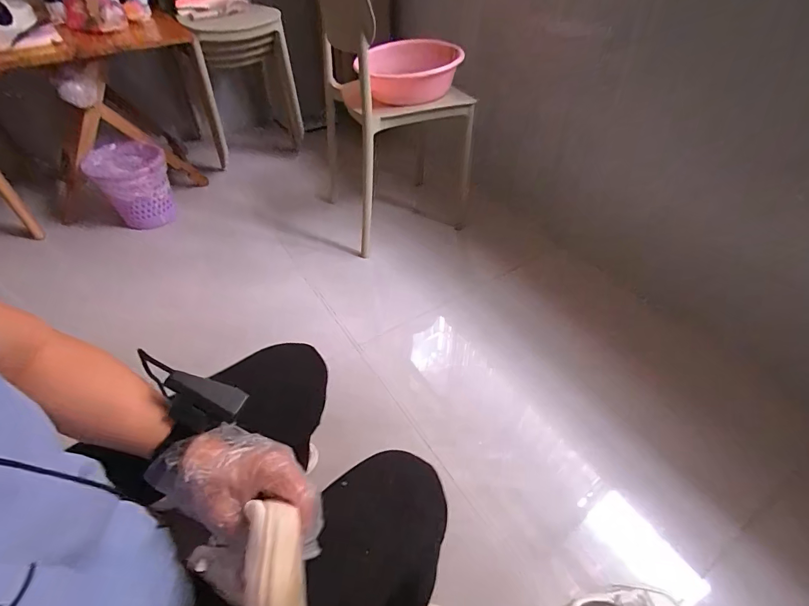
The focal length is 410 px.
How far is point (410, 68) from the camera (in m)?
1.079
